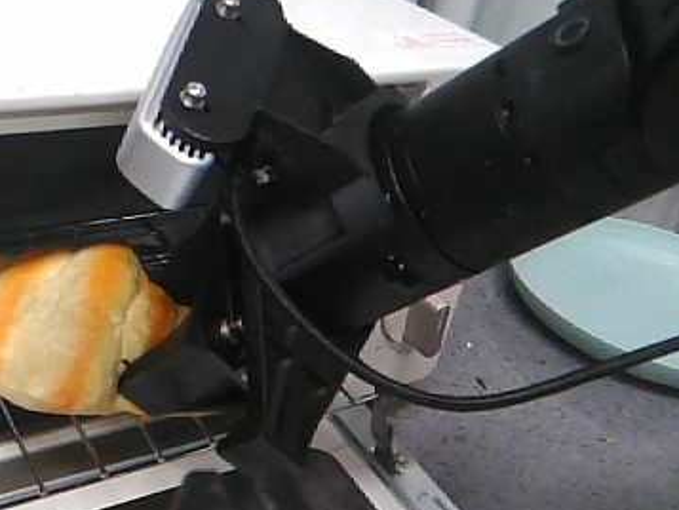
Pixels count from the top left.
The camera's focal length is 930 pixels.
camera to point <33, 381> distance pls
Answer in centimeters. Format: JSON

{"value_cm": 32.5}

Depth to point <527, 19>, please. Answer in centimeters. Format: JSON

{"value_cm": 90.0}

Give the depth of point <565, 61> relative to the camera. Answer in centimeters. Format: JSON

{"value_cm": 24.5}

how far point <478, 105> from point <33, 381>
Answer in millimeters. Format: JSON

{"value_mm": 181}

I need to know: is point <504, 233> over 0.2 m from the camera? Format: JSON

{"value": true}

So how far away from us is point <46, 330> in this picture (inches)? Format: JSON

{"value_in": 12.8}

